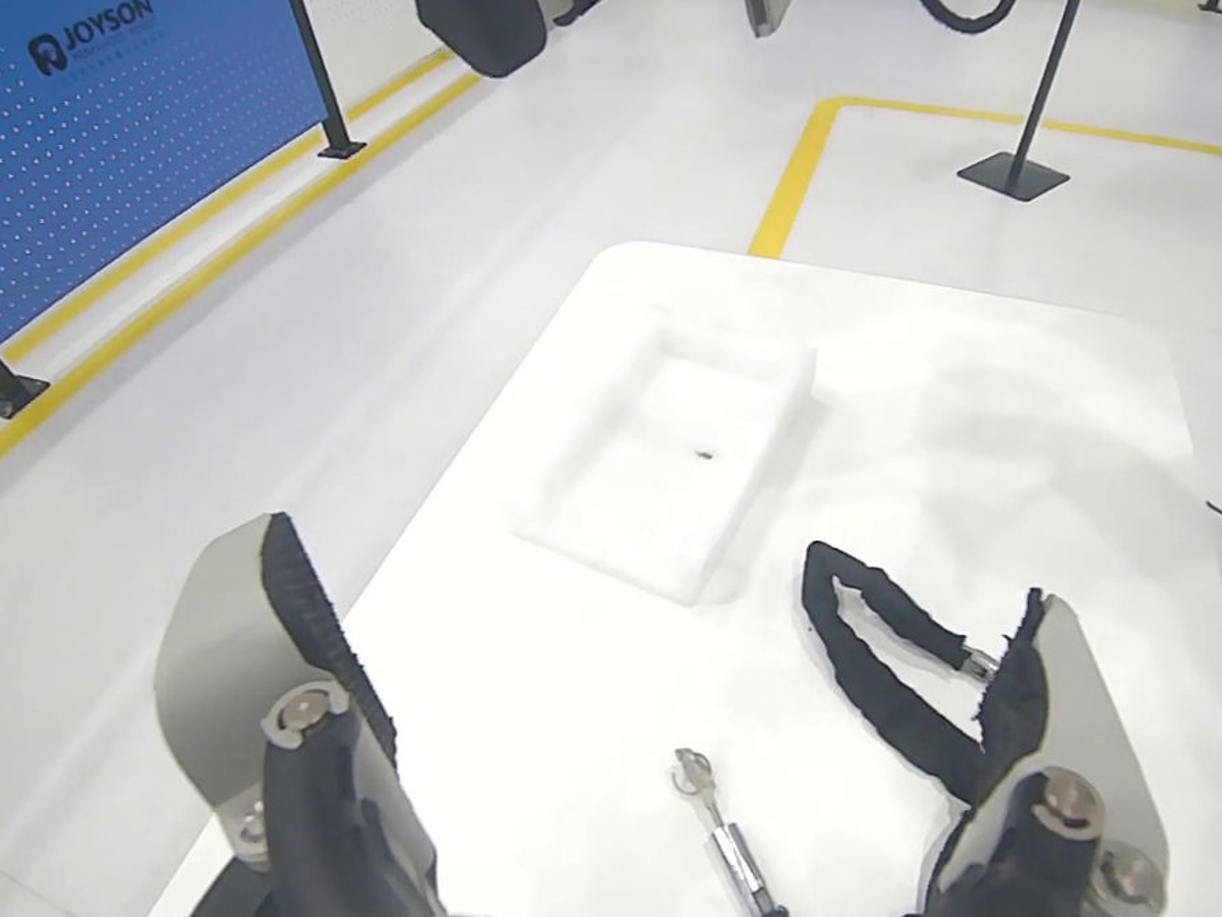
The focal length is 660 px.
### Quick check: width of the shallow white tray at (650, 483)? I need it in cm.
Around 15.8 centimetres

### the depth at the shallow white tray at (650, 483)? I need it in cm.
Around 51.8 centimetres

